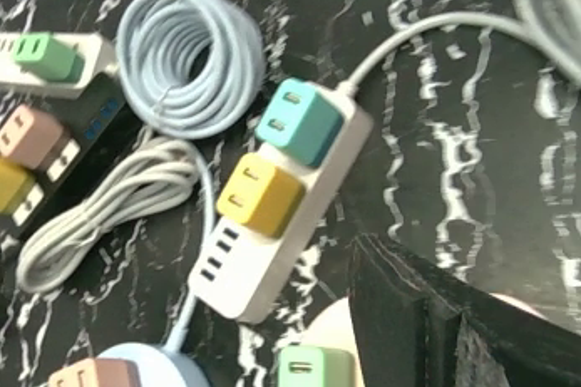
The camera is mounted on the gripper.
sensor position in the image = not in the image
the long white strip near (x=250, y=275) forward offset from the fingertips along the gripper's axis = 13 cm
the teal plug near (x=300, y=119) approach-axis distance ahead of gripper = 18 cm
